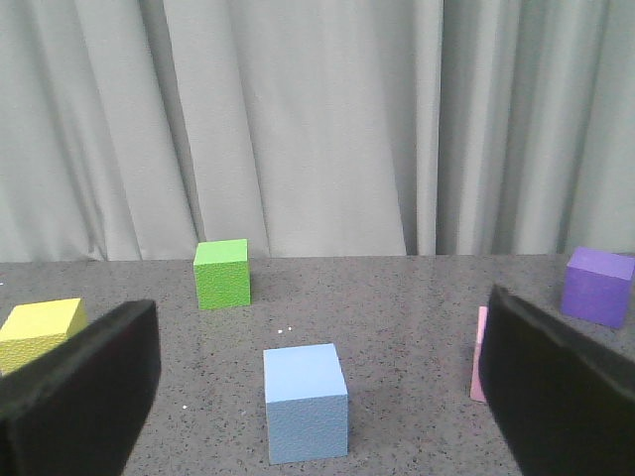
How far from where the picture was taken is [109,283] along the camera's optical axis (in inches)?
25.33

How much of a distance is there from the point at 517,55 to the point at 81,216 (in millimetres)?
633

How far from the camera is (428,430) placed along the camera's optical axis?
0.40 meters

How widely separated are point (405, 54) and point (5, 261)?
2.085 ft

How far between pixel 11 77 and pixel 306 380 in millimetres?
540

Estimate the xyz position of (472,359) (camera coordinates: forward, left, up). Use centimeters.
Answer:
(47.9, -15.1, -14.1)

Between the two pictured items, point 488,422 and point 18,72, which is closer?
point 488,422

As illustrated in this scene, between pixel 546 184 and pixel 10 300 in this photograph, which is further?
pixel 546 184

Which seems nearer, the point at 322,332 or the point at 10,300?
the point at 322,332

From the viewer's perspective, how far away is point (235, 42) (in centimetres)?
62.2

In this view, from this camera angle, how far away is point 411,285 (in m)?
0.62

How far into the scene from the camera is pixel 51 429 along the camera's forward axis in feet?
0.22

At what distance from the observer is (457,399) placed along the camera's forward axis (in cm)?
43.0

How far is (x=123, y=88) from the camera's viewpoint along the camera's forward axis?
0.61 meters

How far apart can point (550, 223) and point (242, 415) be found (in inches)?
19.56

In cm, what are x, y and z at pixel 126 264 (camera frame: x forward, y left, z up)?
(69.4, 27.2, -6.9)

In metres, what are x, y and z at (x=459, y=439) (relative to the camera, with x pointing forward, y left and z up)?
(0.388, -0.112, -0.177)

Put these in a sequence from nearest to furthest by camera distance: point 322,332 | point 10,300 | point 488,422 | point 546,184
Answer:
point 488,422 → point 322,332 → point 10,300 → point 546,184

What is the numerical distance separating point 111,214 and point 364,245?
1.179ft

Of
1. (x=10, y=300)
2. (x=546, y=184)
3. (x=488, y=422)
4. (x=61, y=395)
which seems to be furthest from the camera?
(x=546, y=184)

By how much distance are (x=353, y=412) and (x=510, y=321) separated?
360 mm

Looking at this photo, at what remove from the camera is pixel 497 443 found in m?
0.38

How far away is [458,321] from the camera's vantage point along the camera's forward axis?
540mm
